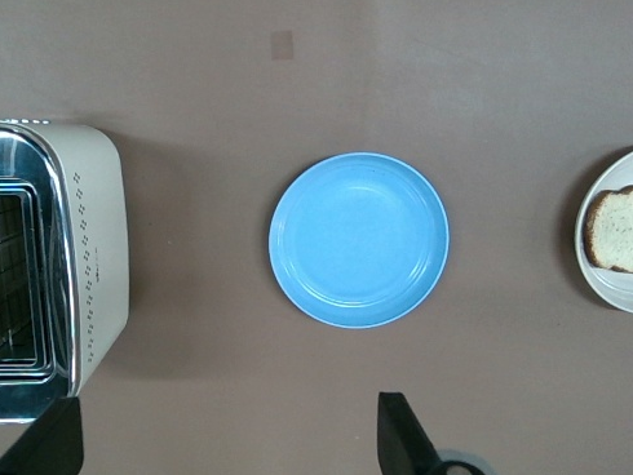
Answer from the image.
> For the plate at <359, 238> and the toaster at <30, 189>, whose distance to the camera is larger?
The plate.
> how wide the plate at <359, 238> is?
0.198 m.
